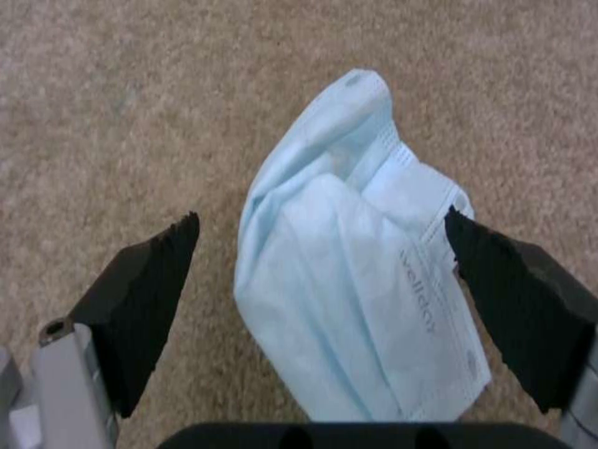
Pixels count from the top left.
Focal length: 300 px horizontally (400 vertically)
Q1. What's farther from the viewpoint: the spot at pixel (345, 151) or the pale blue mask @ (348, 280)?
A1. The spot at pixel (345, 151) is more distant.

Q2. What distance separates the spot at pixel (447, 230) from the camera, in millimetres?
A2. 122 millimetres, roughly.

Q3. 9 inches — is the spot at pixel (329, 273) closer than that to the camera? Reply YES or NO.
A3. YES

